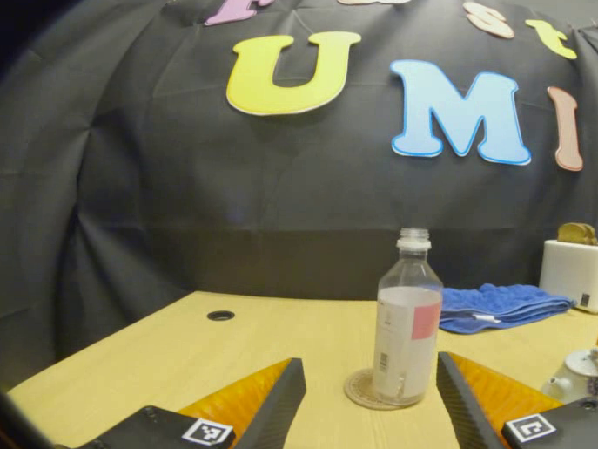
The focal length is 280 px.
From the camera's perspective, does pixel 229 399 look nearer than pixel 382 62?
Yes

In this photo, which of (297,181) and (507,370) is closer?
(507,370)

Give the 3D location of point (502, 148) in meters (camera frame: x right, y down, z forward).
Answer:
(0.514, -0.240, 0.559)

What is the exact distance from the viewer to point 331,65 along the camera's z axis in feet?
2.116

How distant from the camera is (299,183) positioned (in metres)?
0.634

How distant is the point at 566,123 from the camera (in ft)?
1.705

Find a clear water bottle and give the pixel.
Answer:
(405, 329)

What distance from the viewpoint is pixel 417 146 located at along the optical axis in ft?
1.954

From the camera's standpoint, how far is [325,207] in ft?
2.052

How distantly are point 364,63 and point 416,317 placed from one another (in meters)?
0.736

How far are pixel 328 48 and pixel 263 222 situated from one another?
1.918 feet

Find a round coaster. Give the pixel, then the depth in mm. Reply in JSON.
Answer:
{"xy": [355, 395], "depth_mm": 255}

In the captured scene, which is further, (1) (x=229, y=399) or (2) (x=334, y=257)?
(2) (x=334, y=257)

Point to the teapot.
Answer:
(581,375)

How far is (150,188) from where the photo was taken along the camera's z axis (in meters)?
0.678

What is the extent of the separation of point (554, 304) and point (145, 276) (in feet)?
3.343

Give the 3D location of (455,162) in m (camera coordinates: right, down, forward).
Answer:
(0.373, -0.180, 0.586)

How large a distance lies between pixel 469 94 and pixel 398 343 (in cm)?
73.3

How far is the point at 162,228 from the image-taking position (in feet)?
2.241

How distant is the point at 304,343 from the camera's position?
414 mm
